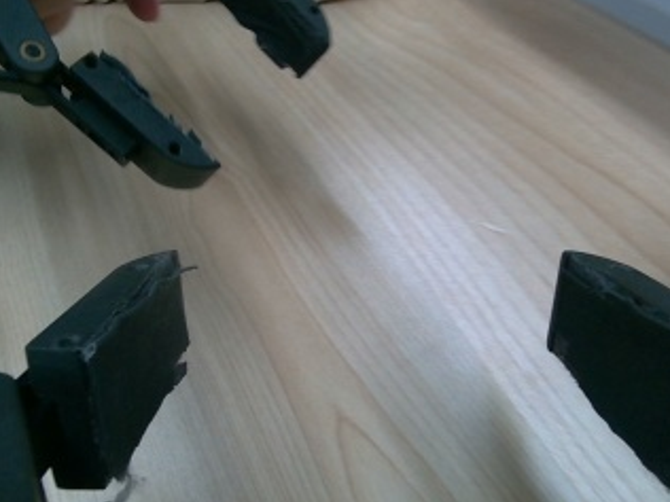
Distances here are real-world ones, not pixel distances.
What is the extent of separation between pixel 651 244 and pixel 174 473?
17.0 cm

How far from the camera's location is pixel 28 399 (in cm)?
6.2

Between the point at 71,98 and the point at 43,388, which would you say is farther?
the point at 71,98

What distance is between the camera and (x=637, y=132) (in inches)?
6.82

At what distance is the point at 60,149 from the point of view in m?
0.23

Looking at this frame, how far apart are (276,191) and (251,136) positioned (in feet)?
0.12

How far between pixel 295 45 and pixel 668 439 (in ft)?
0.44

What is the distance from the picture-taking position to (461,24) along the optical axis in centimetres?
21.8

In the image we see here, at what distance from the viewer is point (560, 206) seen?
0.16m

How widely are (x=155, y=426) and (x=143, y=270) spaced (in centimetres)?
9.2

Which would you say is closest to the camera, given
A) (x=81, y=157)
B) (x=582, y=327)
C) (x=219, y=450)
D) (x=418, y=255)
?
(x=582, y=327)

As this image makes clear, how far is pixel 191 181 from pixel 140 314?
60 mm

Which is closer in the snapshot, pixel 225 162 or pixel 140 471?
pixel 140 471

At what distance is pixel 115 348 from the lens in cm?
6.6

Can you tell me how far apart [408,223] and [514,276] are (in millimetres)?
41

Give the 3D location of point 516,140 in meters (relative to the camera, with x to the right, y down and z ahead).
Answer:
(0.071, -0.043, 0.181)

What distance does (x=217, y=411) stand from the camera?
0.491 ft

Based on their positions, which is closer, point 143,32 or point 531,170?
point 531,170

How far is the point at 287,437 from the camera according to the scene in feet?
0.47

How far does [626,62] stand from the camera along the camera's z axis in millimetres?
190

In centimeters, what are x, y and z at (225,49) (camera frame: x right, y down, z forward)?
(-5.7, -10.6, 24.0)

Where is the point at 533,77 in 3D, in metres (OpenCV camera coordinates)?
(0.084, -0.074, 0.195)

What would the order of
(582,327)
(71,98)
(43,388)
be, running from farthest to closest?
(71,98)
(582,327)
(43,388)
